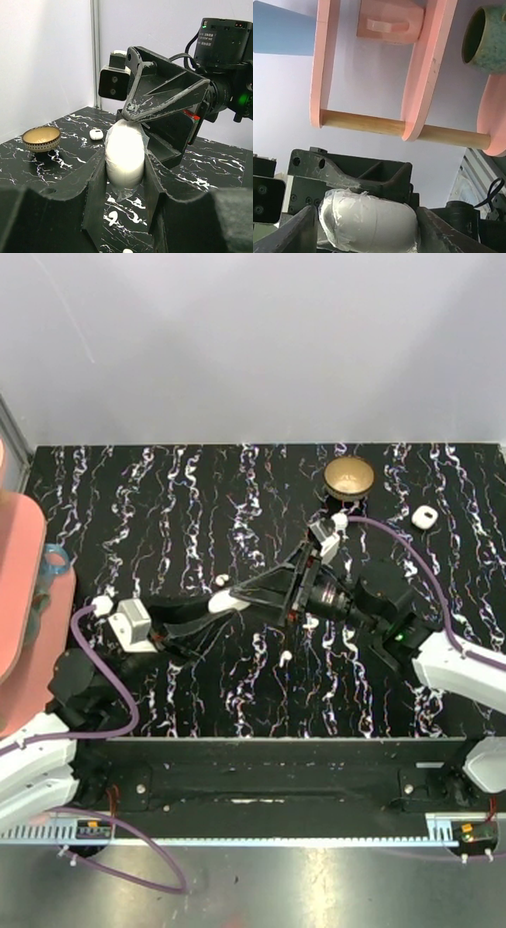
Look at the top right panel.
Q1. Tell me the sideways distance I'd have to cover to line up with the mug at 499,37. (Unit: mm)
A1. right 203

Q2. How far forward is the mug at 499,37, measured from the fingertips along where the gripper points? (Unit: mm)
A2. 364

